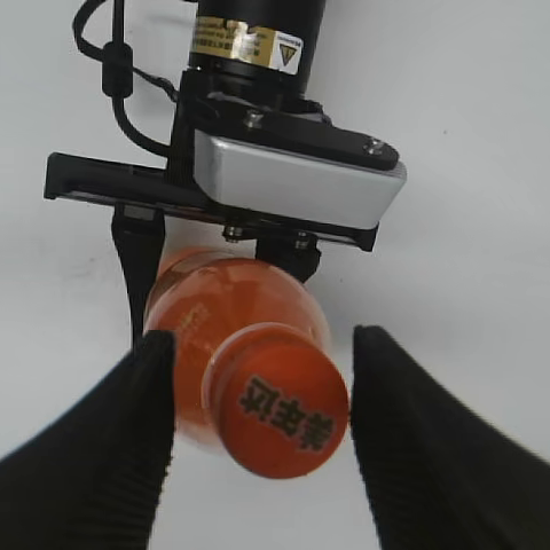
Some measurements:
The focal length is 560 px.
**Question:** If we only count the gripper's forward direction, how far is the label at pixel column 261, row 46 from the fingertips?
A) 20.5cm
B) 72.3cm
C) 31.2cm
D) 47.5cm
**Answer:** A)

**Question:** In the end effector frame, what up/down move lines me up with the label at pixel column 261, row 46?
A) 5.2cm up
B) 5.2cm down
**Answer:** A)

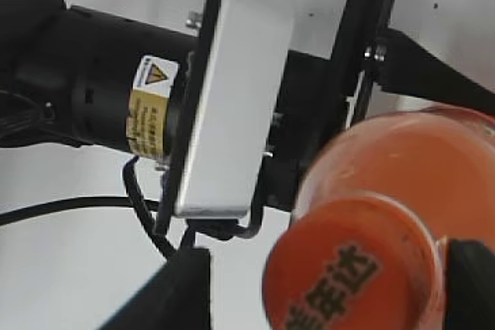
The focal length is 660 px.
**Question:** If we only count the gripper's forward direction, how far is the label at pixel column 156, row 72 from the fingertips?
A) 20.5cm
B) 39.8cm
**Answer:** A)

